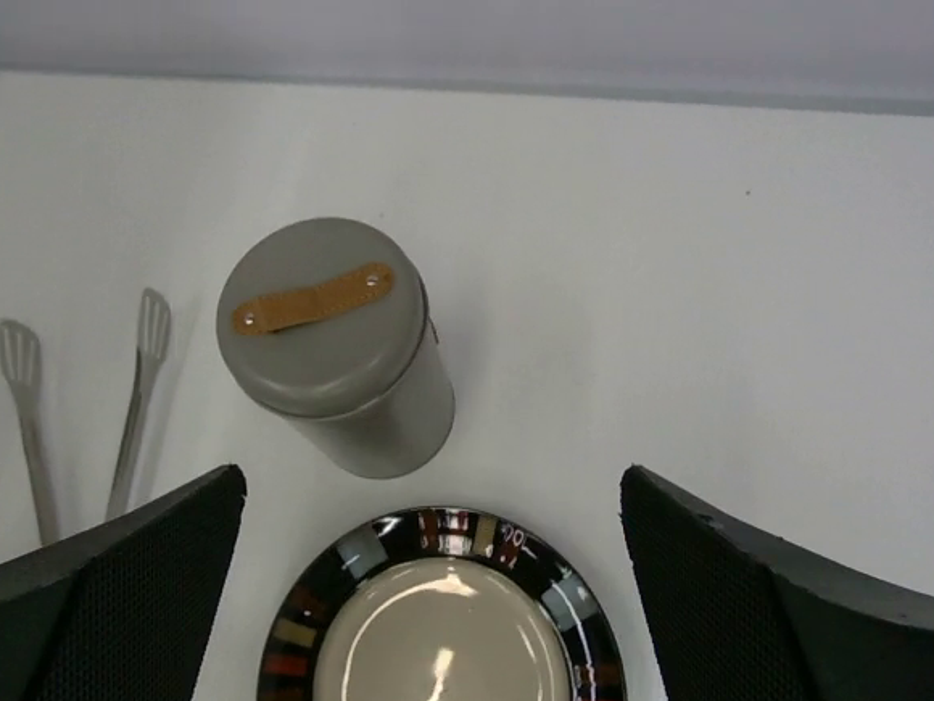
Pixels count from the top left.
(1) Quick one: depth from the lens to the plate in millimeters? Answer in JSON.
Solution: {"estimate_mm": 402}
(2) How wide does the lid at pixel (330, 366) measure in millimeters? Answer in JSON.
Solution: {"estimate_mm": 105}
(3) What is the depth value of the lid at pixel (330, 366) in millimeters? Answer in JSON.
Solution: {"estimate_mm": 301}
